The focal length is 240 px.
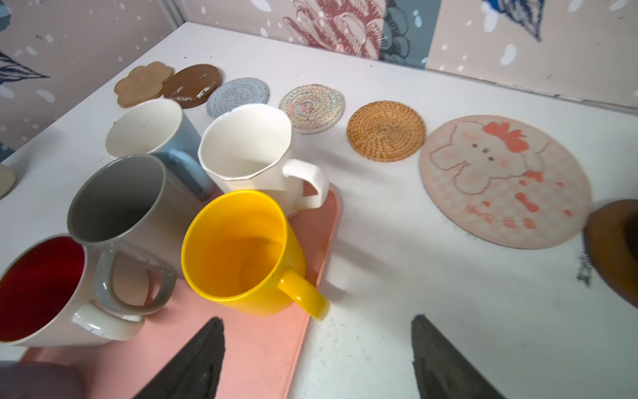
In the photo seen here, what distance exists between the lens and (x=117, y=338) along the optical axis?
20.4 cm

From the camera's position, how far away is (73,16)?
0.47 m

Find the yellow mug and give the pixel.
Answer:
(236,246)

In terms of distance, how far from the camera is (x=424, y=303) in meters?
0.23

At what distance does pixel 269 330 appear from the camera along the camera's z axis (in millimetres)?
237

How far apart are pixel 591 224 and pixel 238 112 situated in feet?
1.20

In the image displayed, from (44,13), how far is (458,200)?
0.77 meters

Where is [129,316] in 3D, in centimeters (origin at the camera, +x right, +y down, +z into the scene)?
(-16.9, 9.8, 21.7)

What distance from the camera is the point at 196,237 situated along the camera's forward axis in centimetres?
19.1

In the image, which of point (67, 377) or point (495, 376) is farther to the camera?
point (67, 377)

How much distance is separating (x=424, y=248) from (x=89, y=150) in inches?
21.16

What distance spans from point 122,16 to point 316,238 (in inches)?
26.72

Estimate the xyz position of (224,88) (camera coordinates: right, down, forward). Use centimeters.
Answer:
(-17.2, -19.0, 42.9)

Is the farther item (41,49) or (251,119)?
(41,49)

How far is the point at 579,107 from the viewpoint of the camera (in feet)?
1.05

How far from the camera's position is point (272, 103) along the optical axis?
0.40 meters

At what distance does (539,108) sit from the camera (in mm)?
327

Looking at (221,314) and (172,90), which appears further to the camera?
(172,90)
